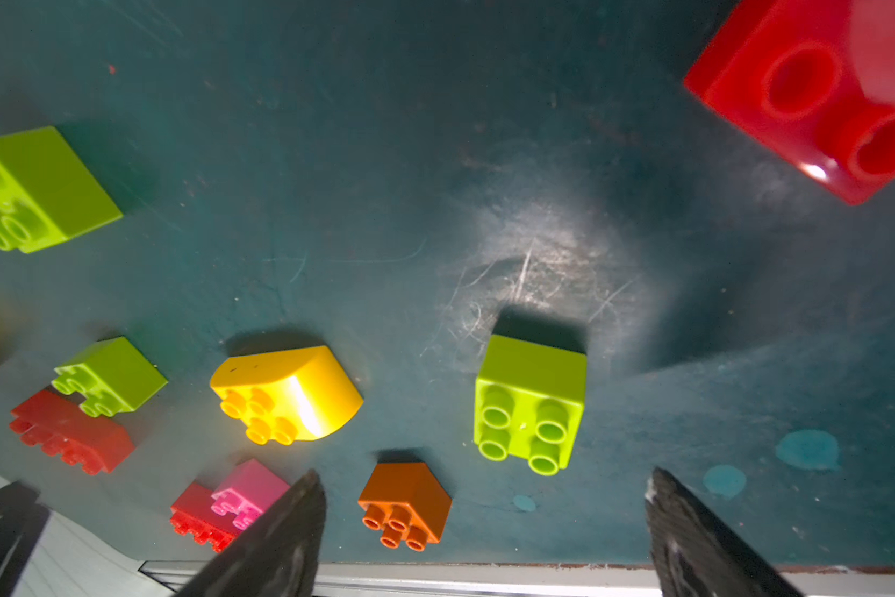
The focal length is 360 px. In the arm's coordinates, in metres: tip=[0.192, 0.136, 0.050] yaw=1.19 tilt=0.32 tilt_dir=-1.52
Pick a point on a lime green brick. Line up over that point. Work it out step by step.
Lime green brick: pixel (531, 381)
Where the gripper would land: (496, 432)
Error right in the picture ≈ 0.008 m
Error up in the picture ≈ 0.016 m
Picture right, in the arm's axes = (cos(yaw), sin(yaw)) = (cos(1.19), sin(1.19)) = (0.372, 0.928)
Picture up, in the arm's axes = (-sin(yaw), cos(yaw)) = (-0.928, 0.372)
Move = error right × picture right + error up × picture up = 0.008 × (0.372, 0.928) + 0.016 × (-0.928, 0.372) = (-0.012, 0.013) m
Target = tip + move = (0.192, 0.136) + (-0.012, 0.013) = (0.180, 0.149) m
Distance to move = √((-0.012)² + 0.013²) = 0.018 m
Lined up before moving (within 0.02 m)? 0.018 < 0.02, so yes
